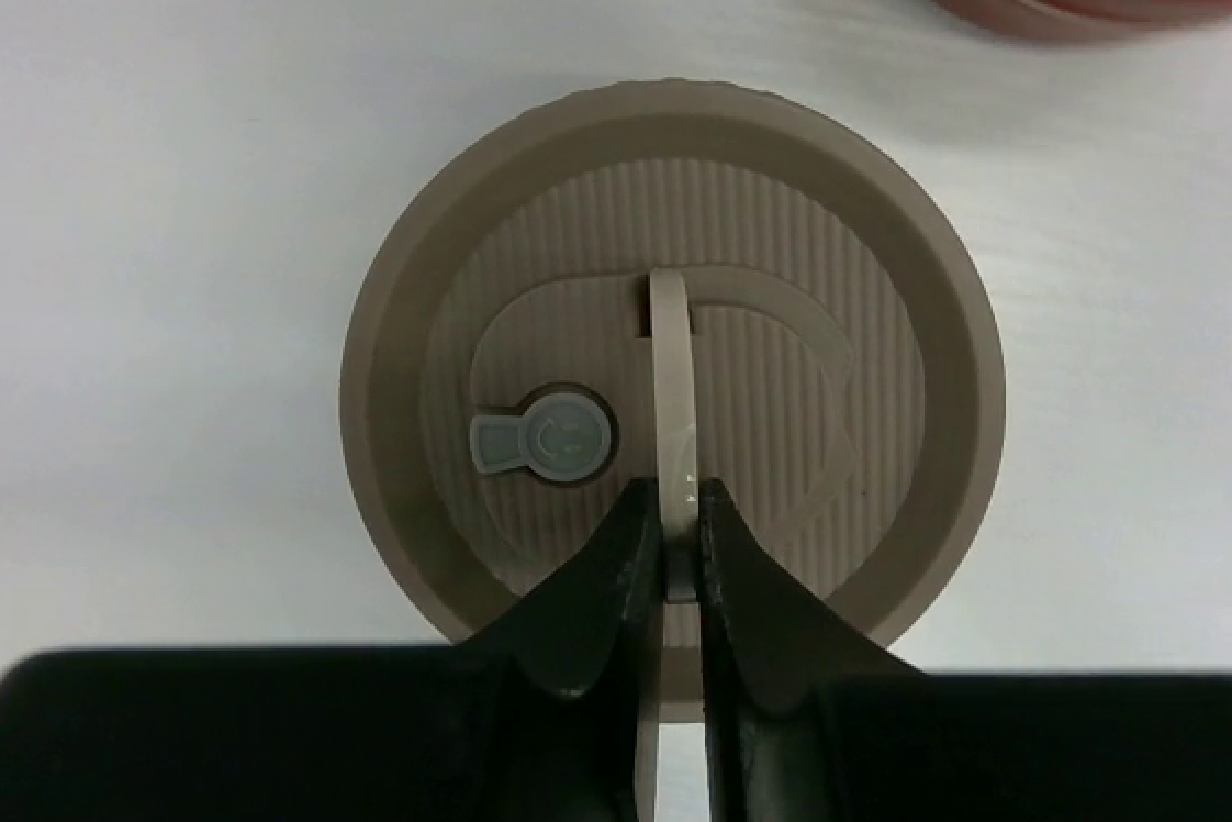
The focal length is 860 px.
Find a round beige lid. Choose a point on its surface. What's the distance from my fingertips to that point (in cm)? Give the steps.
Where the fingertips would meet: at (677, 503), depth ≈ 14.9 cm
Round beige lid: at (844, 335), depth ≈ 14.8 cm
Ahead = object depth - fingertip depth = 14.8 - 14.9 = -0.1 cm
Right of the fingertips ≈ 2.9 cm
Down from the fingertips ≈ -2.9 cm
Straight-line distance = √(ahead² + right² + down²) = √((-0.1)² + 2.9² + (-2.9)²) = 4.1 cm
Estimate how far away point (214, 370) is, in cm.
20.6
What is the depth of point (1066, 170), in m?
0.196
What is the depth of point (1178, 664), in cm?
22.7
